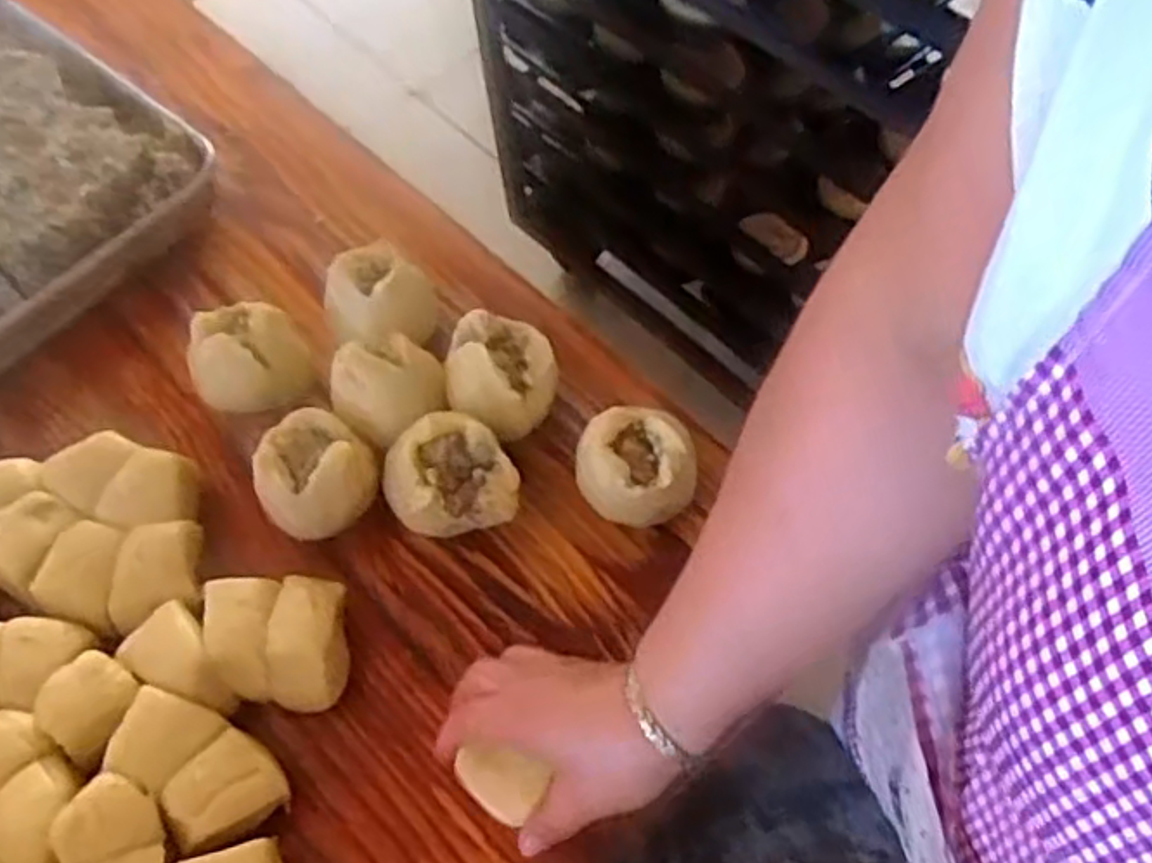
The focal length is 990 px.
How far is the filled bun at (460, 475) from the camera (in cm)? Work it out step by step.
Endpoints: (382, 475), (519, 475)
Real size ≈ 8.6 cm
Size in pixels = 519 - 382 = 137 px
Depth = focal length × real size / size in pixels = 990 × 8.6 / 137 = 62.1 cm
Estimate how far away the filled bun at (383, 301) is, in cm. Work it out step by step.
Endpoints: (323, 305), (443, 306)
Real size ≈ 8.2 cm
Size in pixels = √((443 - 323)² + (306 - 305)²) = 120 px
Depth = focal length × real size / size in pixels = 990 × 8.2 / 120 = 67.6 cm
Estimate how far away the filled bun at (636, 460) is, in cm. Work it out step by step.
Endpoints: (636, 406), (637, 530)
Real size ≈ 7.7 cm
Size in pixels = √((637 - 636)² + (530 - 406)²) = 124 px
Depth = focal length × real size / size in pixels = 990 × 7.7 / 124 = 61.5 cm
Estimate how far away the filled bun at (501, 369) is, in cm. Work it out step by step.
Endpoints: (504, 316), (505, 444)
Real size ≈ 8.4 cm
Size in pixels = √((505 - 504)² + (444 - 316)²) = 128 px
Depth = focal length × real size / size in pixels = 990 × 8.4 / 128 = 65.0 cm
